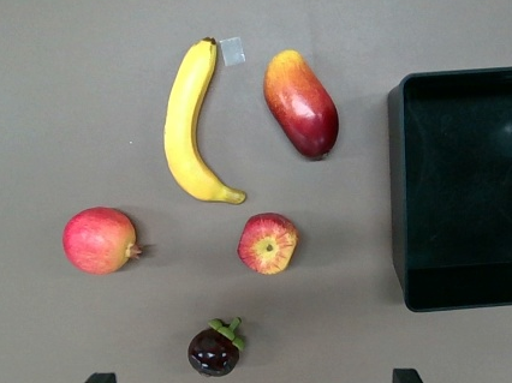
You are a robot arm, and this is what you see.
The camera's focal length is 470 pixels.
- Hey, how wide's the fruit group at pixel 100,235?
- roughly 7.7 centimetres
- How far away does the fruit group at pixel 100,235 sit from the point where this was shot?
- roughly 51.4 centimetres
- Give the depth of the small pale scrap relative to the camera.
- roughly 53.8 centimetres
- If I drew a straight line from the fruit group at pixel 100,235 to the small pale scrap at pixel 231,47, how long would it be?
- roughly 26.0 centimetres
